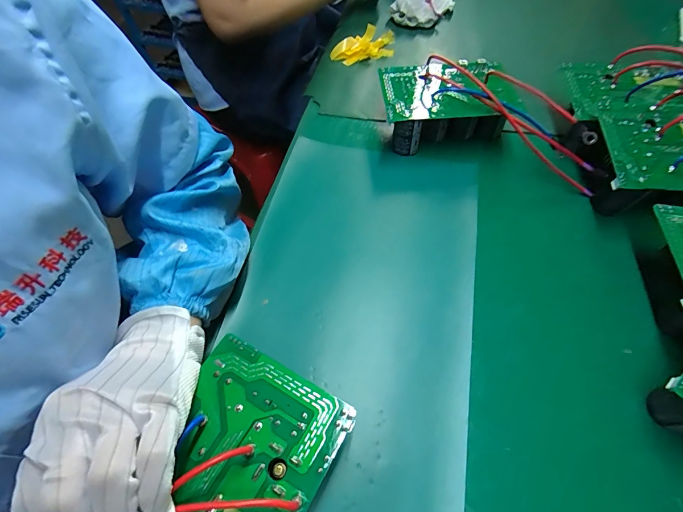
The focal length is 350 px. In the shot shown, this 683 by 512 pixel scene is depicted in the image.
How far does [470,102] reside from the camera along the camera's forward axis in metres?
0.41

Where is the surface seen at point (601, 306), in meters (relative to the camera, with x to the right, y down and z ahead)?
(0.247, 0.048, 0.335)

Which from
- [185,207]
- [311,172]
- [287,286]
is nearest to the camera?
[185,207]

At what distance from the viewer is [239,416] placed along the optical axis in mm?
232

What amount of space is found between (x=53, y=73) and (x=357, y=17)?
59.4 cm

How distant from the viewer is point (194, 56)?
707mm

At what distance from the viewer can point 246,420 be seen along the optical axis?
0.23 metres

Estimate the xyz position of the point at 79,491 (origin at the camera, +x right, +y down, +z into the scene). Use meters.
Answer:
(-0.119, 0.107, 0.160)

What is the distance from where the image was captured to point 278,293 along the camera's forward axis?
0.36 m

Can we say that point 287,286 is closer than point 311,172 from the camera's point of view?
Yes

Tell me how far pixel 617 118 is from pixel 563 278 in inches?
7.48

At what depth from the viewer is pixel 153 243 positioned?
11.86 inches

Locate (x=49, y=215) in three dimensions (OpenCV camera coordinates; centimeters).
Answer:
(-15.0, -2.1, 18.1)

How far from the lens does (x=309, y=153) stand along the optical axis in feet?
1.48

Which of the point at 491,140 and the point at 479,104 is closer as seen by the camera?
the point at 479,104

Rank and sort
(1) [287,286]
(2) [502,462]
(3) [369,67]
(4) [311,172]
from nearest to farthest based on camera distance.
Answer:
(2) [502,462] → (1) [287,286] → (4) [311,172] → (3) [369,67]

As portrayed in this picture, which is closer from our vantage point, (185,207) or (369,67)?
(185,207)

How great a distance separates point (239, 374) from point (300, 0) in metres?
0.67

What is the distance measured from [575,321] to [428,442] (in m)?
0.18

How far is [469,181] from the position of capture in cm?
42.6

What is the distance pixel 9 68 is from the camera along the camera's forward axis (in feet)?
0.52

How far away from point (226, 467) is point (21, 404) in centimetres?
11.8
